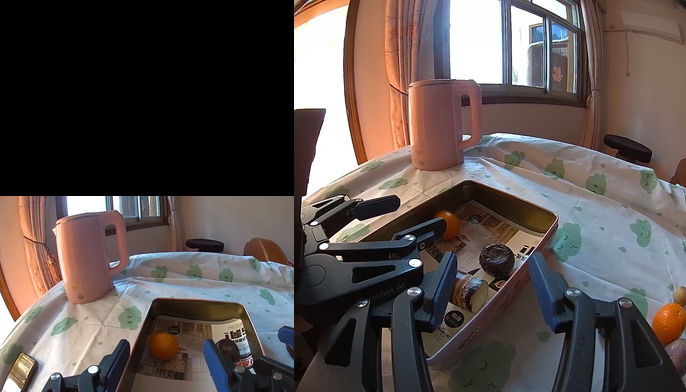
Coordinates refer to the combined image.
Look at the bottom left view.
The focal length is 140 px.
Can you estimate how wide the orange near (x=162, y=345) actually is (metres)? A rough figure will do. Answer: 0.04
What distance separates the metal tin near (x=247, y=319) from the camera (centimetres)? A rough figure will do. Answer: 18
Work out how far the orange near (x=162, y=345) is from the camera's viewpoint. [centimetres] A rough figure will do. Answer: 16
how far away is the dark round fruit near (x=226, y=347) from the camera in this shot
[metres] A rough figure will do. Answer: 0.16
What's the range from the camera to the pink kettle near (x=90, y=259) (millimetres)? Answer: 273
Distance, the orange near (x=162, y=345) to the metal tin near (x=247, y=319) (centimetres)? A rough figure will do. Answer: 13
